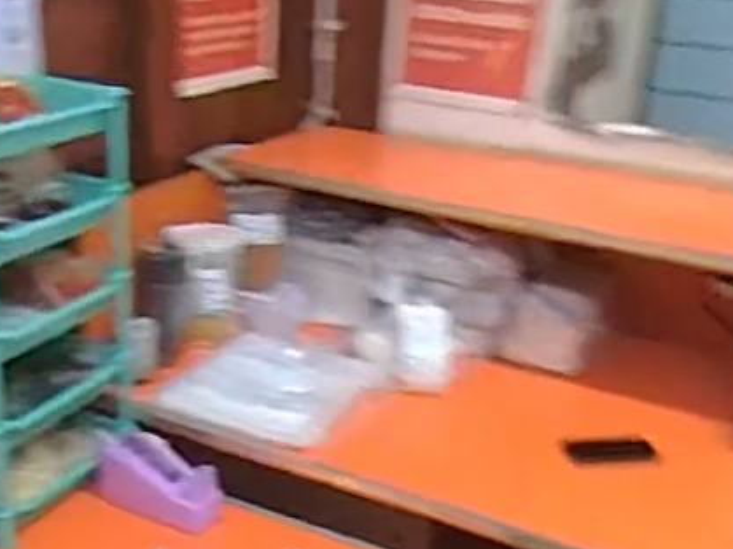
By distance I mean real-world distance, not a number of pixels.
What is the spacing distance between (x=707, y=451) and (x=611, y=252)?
1.411 ft

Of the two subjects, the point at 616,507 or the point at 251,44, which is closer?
the point at 616,507

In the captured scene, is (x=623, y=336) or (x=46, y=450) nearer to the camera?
(x=46, y=450)

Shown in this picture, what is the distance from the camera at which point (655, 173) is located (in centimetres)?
200.5

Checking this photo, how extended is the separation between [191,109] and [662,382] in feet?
3.22

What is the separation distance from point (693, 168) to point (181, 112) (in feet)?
3.28

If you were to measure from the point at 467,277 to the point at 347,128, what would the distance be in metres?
0.44

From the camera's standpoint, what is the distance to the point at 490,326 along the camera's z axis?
1822 mm

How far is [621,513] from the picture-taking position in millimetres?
1516

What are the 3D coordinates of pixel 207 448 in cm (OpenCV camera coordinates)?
(-24.4, 26.7, 150.8)

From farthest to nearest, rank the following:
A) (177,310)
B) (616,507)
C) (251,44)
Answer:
(251,44) → (177,310) → (616,507)

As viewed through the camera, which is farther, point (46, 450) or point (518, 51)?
point (518, 51)

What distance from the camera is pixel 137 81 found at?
5.726 ft

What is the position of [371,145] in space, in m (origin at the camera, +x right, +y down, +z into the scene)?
(0.010, -0.264, 2.069)

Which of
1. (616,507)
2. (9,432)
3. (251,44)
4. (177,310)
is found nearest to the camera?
(9,432)

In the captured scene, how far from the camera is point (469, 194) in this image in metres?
2.07

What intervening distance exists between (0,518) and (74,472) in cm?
15.7

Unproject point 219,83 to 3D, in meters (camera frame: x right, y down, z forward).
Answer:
(-0.276, -0.358, 1.882)

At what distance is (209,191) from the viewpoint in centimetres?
184.9

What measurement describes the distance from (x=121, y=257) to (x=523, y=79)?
0.94 m

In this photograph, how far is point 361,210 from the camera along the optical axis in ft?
6.22

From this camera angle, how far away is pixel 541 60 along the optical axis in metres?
2.01

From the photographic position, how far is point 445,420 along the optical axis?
5.171 feet
